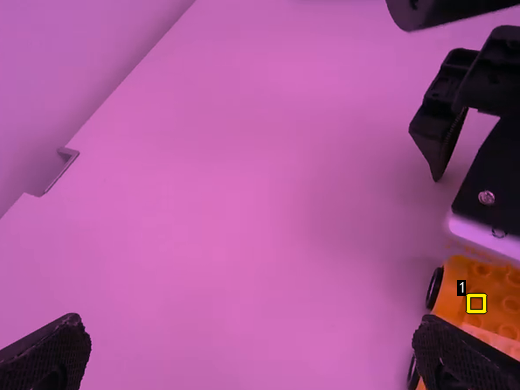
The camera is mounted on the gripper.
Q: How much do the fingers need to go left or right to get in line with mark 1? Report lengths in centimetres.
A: right 12.8 cm
